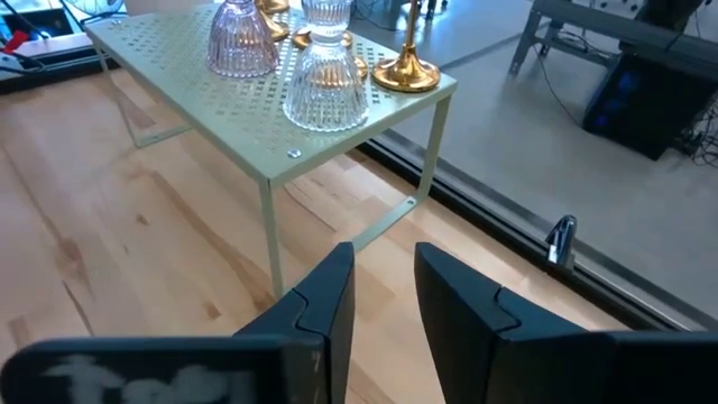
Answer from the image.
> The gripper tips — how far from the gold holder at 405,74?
The distance separating the gold holder at 405,74 from the fingertips is 0.263 meters.
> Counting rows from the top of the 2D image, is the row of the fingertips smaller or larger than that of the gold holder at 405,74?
The row number is larger for the fingertips.
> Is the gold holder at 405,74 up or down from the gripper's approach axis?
To aim directly at the gold holder at 405,74, the end effector must shift, in its own frame, up.
